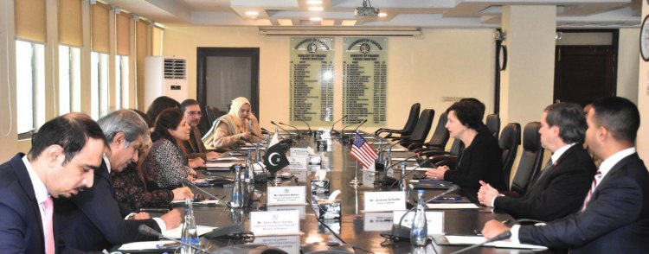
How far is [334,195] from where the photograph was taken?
10.7ft

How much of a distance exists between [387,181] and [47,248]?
8.41 ft

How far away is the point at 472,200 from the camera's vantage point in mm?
3871

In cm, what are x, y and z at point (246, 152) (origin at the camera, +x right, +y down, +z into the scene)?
(-71, 23, 676)

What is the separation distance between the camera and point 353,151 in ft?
16.0

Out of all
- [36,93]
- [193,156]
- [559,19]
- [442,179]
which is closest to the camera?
[442,179]

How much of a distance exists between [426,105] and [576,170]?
948cm

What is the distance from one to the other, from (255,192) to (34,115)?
14.9 feet

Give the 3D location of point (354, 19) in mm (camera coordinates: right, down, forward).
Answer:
(431, -1554, 10812)

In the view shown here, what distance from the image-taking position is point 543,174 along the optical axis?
11.5 ft

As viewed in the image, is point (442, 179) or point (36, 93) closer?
point (442, 179)

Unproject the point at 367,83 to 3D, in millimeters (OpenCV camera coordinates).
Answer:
(733, -748, 12836)

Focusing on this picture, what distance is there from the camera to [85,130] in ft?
6.84

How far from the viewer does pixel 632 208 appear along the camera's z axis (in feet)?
8.55

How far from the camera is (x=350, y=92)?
42.2 feet

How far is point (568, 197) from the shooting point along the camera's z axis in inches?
130

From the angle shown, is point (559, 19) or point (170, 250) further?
point (559, 19)

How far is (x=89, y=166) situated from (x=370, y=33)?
427 inches

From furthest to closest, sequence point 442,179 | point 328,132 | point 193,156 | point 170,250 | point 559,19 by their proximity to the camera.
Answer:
1. point 559,19
2. point 328,132
3. point 193,156
4. point 442,179
5. point 170,250

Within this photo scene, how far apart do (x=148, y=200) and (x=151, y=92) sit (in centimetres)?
791

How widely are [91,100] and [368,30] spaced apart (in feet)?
16.9

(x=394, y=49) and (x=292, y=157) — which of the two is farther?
(x=394, y=49)

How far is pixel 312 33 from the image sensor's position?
12680mm
